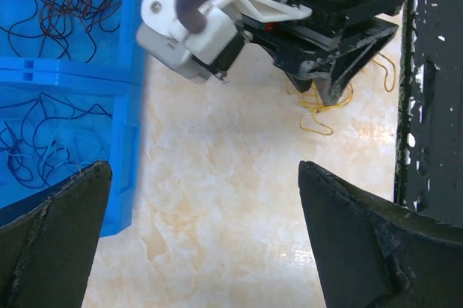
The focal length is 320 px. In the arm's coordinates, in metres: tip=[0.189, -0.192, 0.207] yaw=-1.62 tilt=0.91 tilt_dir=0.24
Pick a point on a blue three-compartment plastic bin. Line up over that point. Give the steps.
Blue three-compartment plastic bin: at (16, 96)
Where the gripper would land: (267, 145)
Offset right in the picture: about -0.316 m
Offset up in the picture: about 0.056 m
Picture right, in the arm's axes = (cos(yaw), sin(yaw)) = (cos(-1.62), sin(-1.62)) = (-0.049, -0.999)
Picture up, in the arm's axes = (-sin(yaw), cos(yaw)) = (0.999, -0.049)
Move = offset right * picture right + offset up * picture up = -0.316 * (-0.049, -0.999) + 0.056 * (0.999, -0.049) = (0.071, 0.313) m
Target = tip + move = (0.189, -0.192) + (0.071, 0.313) = (0.260, 0.121) m
Length of the move = sqrt(0.071^2 + 0.313^2) = 0.321 m
Already lined up (within 0.02 m)? 0.321 >= 0.02, so no
